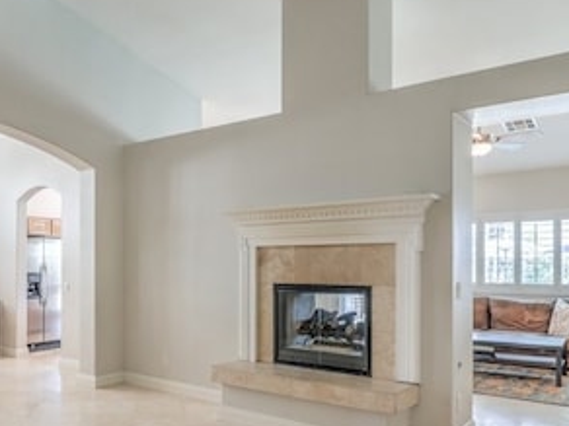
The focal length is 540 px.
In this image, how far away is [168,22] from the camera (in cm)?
582

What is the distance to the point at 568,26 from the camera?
584 centimetres

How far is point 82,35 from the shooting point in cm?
583

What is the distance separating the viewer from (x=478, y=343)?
7.06 metres

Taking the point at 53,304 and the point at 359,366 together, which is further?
the point at 53,304

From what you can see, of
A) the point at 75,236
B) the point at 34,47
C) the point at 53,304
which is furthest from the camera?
the point at 53,304

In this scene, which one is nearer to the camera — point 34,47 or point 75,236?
point 34,47

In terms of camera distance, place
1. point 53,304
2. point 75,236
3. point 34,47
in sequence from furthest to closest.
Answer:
1. point 53,304
2. point 75,236
3. point 34,47

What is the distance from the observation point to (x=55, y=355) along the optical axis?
24.9 ft

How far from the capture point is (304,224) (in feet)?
15.5

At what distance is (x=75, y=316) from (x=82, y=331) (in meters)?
1.09

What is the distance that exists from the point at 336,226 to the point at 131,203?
262 cm

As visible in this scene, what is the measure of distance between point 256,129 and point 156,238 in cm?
166

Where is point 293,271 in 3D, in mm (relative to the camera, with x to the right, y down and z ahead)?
(42, 526, 4859)

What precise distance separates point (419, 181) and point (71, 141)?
3490 millimetres

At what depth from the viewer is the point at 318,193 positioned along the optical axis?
188 inches

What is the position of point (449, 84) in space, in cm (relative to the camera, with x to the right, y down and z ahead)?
(113, -91, 434)

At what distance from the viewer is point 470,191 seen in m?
4.69

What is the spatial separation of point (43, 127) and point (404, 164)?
346 centimetres

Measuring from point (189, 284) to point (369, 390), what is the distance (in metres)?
2.28

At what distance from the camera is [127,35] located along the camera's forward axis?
6151 mm

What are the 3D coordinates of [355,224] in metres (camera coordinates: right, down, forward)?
(0.52, 0.11, 4.50)

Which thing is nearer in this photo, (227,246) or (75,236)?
(227,246)
